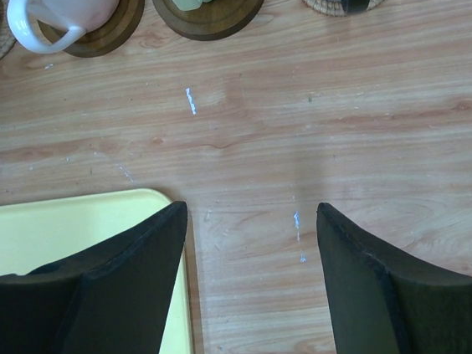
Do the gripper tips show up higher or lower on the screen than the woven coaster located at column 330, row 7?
lower
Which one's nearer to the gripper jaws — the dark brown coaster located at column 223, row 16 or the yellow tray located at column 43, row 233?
dark brown coaster
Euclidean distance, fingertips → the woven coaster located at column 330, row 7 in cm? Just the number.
21.8
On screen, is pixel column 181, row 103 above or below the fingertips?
above
